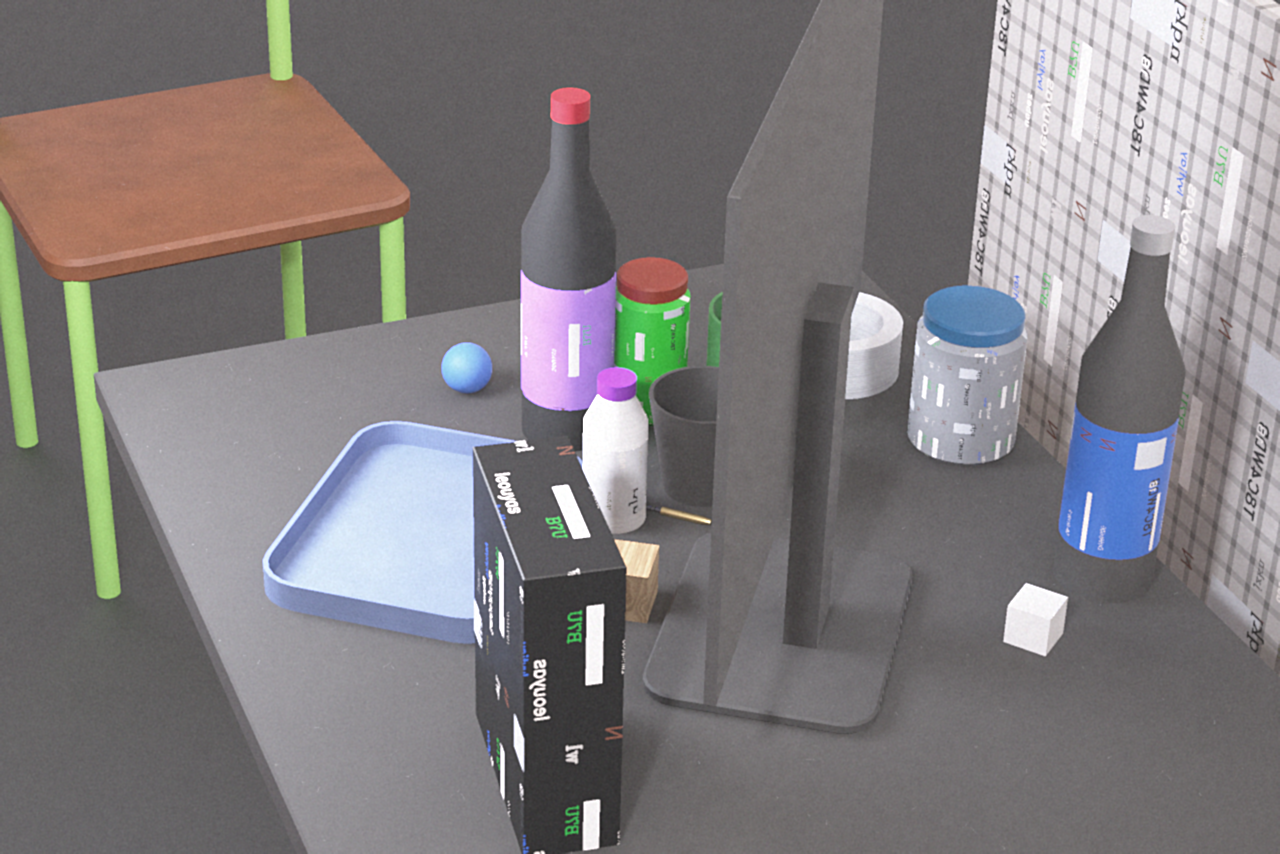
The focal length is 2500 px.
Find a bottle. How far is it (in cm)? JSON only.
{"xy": [1123, 433], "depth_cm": 182.0}
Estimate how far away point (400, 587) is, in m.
1.89
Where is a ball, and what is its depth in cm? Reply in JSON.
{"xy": [467, 368], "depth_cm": 211.2}
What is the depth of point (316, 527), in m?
1.95
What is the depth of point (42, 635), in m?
2.96
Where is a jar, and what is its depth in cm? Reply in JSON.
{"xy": [967, 375], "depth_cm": 200.9}
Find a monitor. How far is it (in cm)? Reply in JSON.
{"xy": [790, 420], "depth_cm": 170.2}
